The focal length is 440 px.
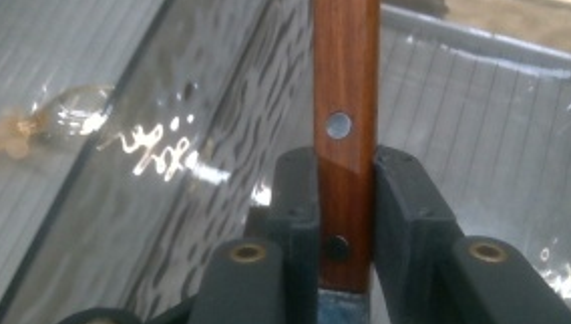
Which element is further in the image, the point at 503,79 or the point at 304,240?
the point at 503,79

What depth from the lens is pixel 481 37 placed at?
21.5cm

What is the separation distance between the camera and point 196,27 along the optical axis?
0.172 m

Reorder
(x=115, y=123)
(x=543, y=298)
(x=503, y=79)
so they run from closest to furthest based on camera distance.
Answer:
(x=543, y=298) → (x=115, y=123) → (x=503, y=79)

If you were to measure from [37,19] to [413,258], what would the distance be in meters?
0.257

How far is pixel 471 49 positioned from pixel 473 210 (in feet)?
0.273

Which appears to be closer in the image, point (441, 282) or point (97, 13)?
point (441, 282)

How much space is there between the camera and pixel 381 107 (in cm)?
21.2

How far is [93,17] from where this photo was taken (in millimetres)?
245

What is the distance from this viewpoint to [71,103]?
0.750 feet

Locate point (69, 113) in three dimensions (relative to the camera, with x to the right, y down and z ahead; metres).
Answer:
(-0.110, -0.025, 0.227)

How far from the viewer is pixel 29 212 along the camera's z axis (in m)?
0.212

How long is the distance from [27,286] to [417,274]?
112 millimetres

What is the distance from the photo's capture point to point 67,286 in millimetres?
147

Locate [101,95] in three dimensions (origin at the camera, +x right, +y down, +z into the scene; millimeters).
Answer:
(-95, -34, 229)

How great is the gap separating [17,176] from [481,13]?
240 mm

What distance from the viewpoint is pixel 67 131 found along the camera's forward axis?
0.734ft
